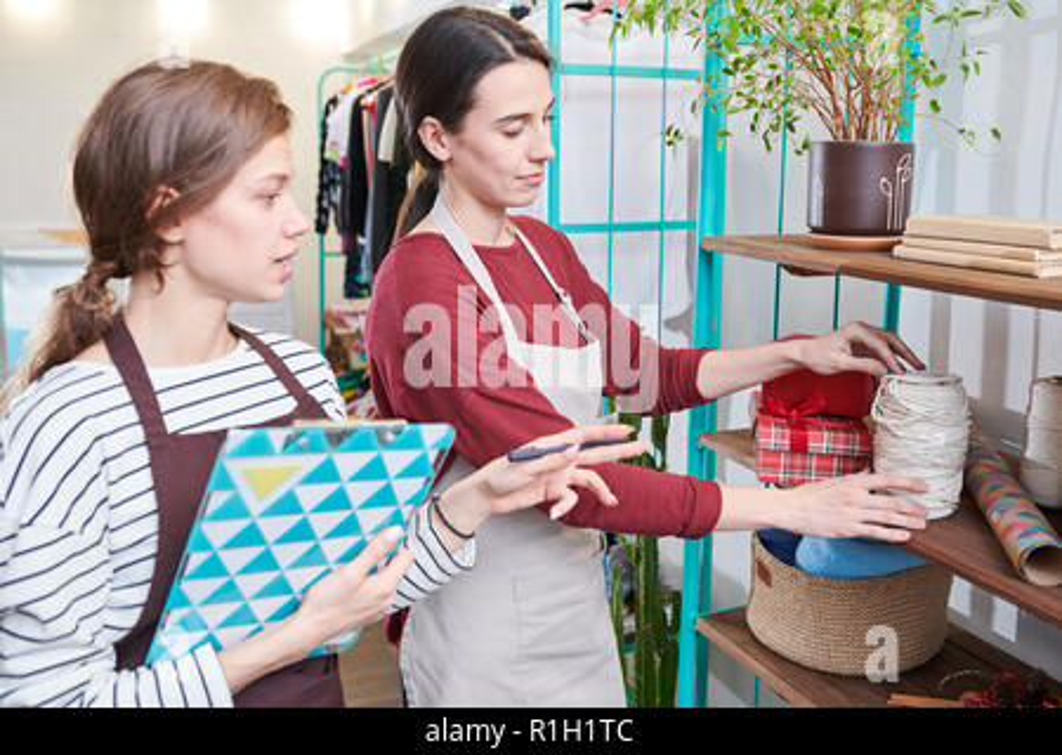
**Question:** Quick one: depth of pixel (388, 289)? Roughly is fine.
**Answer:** 1.9 m.

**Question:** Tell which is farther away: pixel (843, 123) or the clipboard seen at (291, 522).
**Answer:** Pixel (843, 123).

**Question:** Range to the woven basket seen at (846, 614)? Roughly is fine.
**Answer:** 2.1 m.

